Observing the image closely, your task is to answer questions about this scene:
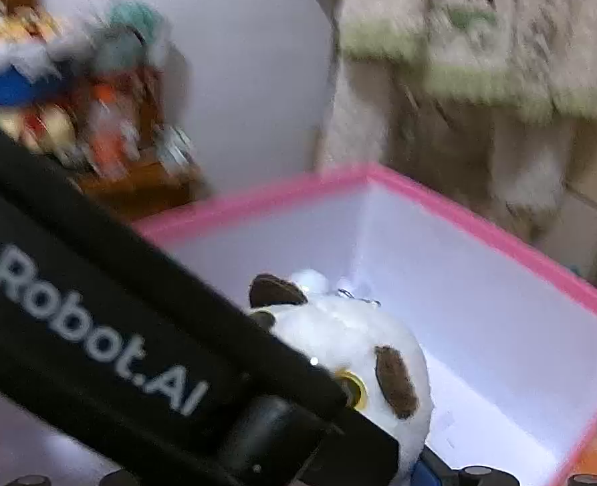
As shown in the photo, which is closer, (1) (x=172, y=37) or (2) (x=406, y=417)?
(2) (x=406, y=417)

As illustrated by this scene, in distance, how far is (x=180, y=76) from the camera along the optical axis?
47.69 inches

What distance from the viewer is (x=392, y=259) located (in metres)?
0.330

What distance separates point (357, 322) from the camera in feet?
0.395

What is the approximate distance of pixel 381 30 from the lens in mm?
676

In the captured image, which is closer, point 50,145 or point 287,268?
point 287,268

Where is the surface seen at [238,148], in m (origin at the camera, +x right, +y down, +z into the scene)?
(-0.167, -0.268, 1.378)

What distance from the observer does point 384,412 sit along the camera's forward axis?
4.16 inches

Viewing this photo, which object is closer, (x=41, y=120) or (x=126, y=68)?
(x=41, y=120)

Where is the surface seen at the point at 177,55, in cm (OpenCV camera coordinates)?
(-30.1, -48.3, 117.8)

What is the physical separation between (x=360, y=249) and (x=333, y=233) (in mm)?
32

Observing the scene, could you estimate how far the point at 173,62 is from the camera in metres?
1.186

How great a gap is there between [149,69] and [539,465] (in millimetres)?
1085

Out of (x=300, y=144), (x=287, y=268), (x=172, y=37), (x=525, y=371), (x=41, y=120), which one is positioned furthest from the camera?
(x=300, y=144)

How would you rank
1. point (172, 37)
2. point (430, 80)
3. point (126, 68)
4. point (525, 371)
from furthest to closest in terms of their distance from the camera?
point (172, 37)
point (126, 68)
point (430, 80)
point (525, 371)

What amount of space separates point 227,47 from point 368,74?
1.926 feet

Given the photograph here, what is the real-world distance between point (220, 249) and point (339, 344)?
0.168 metres

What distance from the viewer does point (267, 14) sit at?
122.0 centimetres

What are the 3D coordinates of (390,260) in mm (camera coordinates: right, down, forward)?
(61, 11, 332)

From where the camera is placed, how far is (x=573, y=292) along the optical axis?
22.7cm

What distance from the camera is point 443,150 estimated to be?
126.2cm

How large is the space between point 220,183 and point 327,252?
1.112m
